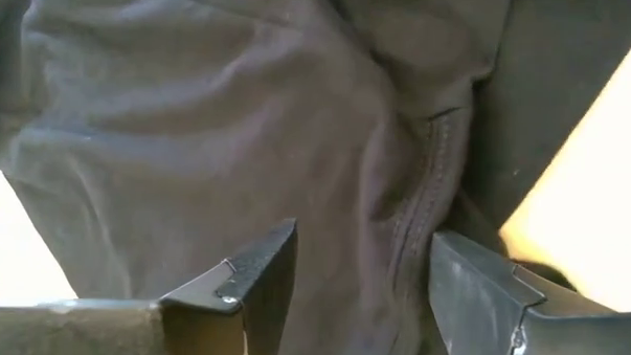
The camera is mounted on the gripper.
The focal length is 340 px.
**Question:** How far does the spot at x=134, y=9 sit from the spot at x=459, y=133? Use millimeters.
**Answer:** 161 millimeters.

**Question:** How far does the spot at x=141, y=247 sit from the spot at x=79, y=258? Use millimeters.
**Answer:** 85 millimeters.

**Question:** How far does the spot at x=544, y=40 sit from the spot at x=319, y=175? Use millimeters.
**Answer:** 84 millimeters.

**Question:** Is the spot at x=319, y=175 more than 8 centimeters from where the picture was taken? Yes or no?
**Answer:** Yes.

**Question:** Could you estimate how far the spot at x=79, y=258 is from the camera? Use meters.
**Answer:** 0.239 meters.

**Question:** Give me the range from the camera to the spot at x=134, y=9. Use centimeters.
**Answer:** 16.5 centimeters.

